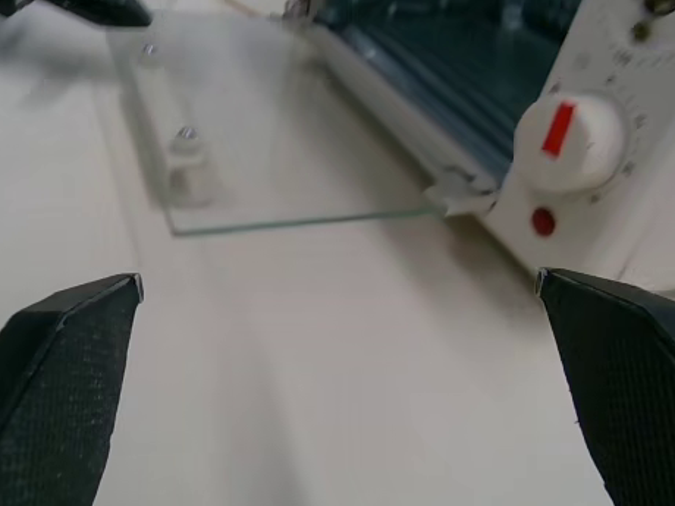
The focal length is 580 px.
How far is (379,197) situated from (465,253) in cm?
5.5

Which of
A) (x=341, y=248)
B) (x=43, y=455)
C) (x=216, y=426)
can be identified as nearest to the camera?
(x=43, y=455)

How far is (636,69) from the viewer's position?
20.7 cm

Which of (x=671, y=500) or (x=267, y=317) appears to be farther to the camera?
(x=267, y=317)

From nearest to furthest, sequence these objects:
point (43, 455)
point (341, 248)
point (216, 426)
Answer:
point (43, 455) → point (216, 426) → point (341, 248)

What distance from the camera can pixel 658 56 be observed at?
0.654 ft

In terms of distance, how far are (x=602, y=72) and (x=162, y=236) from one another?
0.192 m

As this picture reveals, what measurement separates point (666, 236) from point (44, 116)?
1.041ft

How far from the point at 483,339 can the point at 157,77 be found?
0.231 metres

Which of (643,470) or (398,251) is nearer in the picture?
(643,470)

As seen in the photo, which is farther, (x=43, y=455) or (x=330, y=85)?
(x=330, y=85)

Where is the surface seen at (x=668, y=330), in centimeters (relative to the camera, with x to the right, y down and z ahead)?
(4.0, 0.9, 7.1)

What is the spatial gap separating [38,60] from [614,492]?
0.405 m

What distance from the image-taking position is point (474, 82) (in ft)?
1.299

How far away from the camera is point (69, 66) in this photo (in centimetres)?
37.2

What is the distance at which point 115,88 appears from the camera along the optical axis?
0.359 metres

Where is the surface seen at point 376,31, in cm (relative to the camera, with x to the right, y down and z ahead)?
(2.9, -17.1, 44.3)

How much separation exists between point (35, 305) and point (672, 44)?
8.15 inches

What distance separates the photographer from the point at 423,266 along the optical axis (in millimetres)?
270

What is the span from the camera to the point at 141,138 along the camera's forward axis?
318 mm

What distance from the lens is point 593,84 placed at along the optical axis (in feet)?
0.734

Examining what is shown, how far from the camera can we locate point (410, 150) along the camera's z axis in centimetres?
32.8

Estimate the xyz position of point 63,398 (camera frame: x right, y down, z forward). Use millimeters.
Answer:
(-34, 18, 70)
